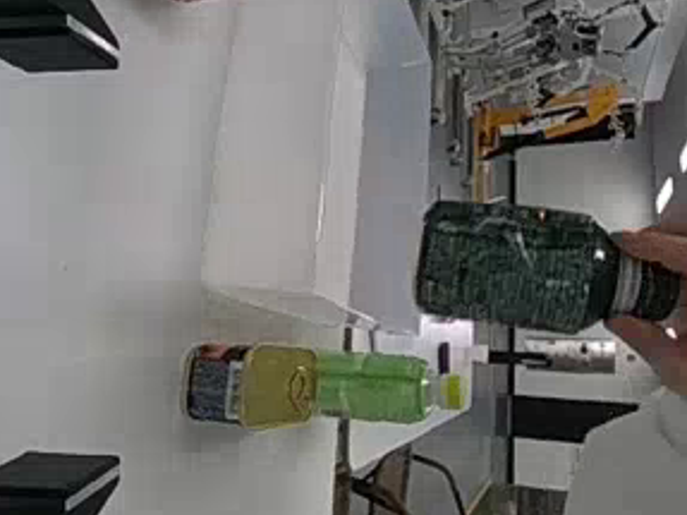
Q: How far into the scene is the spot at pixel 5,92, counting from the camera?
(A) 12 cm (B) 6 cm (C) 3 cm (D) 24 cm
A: (D) 24 cm
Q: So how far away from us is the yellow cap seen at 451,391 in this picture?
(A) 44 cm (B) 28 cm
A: (A) 44 cm
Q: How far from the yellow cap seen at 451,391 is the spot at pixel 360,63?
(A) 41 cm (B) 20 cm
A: (A) 41 cm
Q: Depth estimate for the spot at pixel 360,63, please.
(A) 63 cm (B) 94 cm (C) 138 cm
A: (A) 63 cm
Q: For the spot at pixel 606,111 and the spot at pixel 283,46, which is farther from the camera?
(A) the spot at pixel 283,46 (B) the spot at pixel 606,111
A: (B) the spot at pixel 606,111
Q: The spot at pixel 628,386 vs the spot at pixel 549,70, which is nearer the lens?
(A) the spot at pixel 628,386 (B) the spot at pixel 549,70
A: (B) the spot at pixel 549,70
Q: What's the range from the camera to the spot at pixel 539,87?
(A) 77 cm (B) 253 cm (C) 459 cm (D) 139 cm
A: (C) 459 cm
